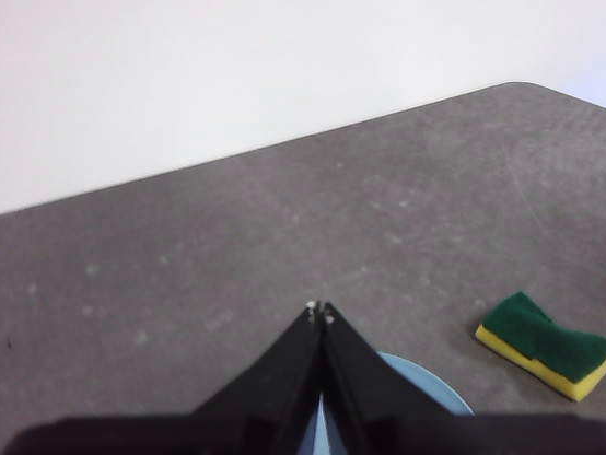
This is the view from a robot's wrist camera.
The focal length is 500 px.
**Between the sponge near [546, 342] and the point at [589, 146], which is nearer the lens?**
The sponge near [546, 342]

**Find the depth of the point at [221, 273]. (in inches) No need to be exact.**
Approx. 23 inches

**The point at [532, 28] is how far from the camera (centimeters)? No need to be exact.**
Approx. 104 centimeters

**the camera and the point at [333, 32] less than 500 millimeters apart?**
Nope

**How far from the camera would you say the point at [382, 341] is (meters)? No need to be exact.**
Approx. 0.50 meters

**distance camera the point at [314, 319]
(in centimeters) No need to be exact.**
Approx. 12 centimeters

